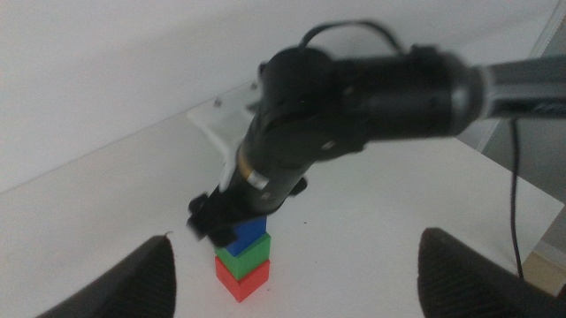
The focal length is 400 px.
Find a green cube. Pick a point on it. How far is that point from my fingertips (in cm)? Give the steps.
Where the fingertips would meet: at (296, 263), depth ≈ 11.9 cm
Green cube: at (242, 263), depth ≈ 46.1 cm
Forward = object depth - fingertip depth = 46.1 - 11.9 = 34.2 cm
Right of the fingertips ≈ -5.0 cm
Down from the fingertips ≈ 8.9 cm
Total distance = sqrt(forward^2 + right^2 + down^2) = sqrt(34.2^2 + (-5.0)^2 + 8.9^2) = 35.7 cm
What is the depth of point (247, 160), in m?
0.30
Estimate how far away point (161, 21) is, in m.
0.65
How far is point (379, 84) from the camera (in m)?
0.23
